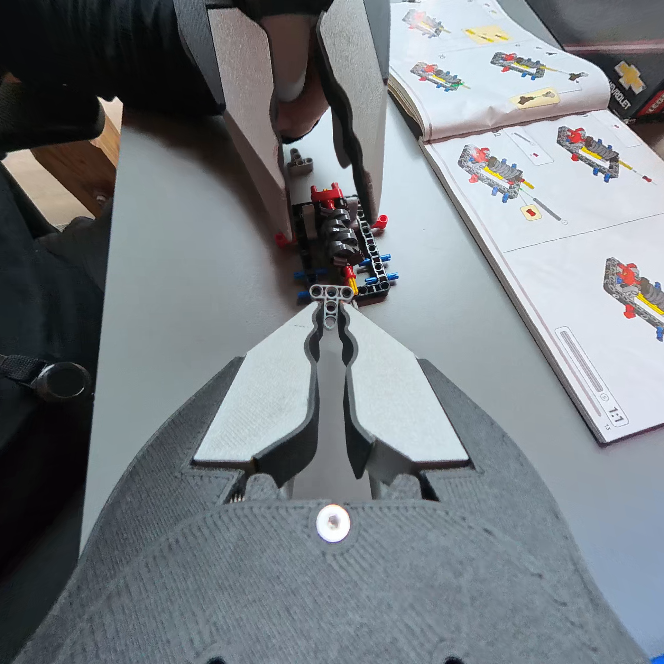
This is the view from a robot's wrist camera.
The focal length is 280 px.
Calculate the distance from the spot at (618, 73) to the spot at (644, 621). In mm, please. Digits only.

429

Tell me how far into the scene the spot at (572, 42) sits, measured from the camera. In mm, please. Digits only.

308

which one closer to camera, the spot at (449, 98) or the spot at (515, 294)?

spot at (515, 294)

Determine the additional camera distance of the spot at (88, 376) over the spot at (644, 621). In mm, please. Digits only.

91

Can you measure the spot at (572, 42) to the spot at (449, 98)? In mm, please. Digits only.

198

